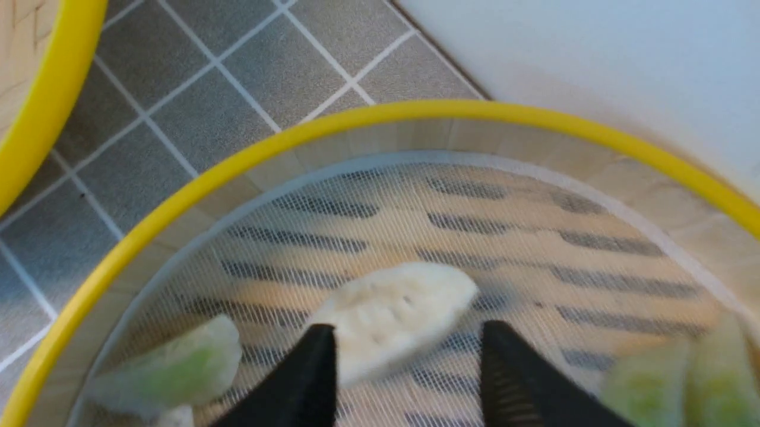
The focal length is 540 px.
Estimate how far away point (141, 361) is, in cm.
17.2
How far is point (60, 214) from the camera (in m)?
0.218
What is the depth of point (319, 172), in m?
0.198
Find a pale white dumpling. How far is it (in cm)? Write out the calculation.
Location: (394, 310)
Edges: (375, 271), (417, 353)
Size in the image = √((417 - 375)² + (353 - 271)²) = 92 px
Real size ≈ 3.2 cm
Distance = focal length · real size / size in the image = 540 · 3.2 / 92 = 18.8 cm
